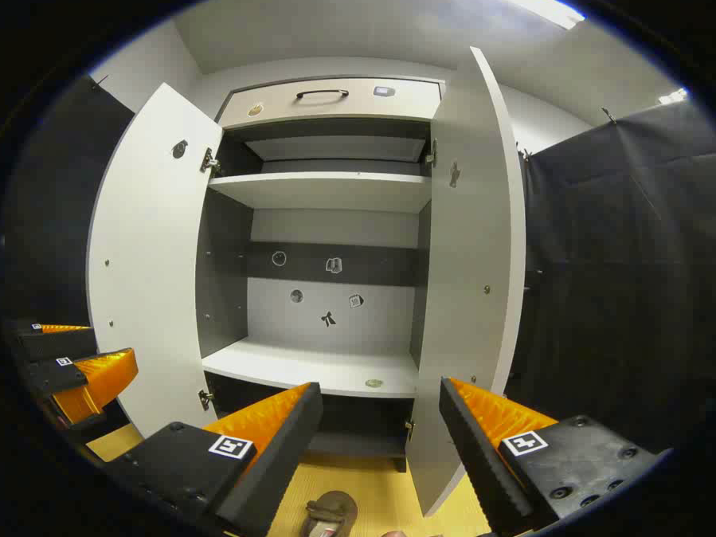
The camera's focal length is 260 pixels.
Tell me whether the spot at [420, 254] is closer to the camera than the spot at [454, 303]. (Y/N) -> N
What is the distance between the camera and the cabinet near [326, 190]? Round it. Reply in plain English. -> Measured from the camera, the cabinet near [326, 190] is 0.54 metres away.
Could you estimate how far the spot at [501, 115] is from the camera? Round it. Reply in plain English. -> The scene depth at the spot at [501, 115] is 0.17 metres.
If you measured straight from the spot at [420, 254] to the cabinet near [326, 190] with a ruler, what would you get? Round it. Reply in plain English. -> The cabinet near [326, 190] lies at a distance from the spot at [420, 254] of about 0.31 metres.
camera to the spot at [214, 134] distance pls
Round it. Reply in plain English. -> Measured from the camera, the spot at [214, 134] is 0.41 metres away.
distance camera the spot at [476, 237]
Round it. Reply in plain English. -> The spot at [476, 237] has a depth from the camera of 0.24 metres.
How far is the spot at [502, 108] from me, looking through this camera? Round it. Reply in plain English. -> The depth of the spot at [502, 108] is 0.17 metres.
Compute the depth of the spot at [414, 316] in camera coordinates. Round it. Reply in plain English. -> The camera is separated from the spot at [414, 316] by 0.69 metres.
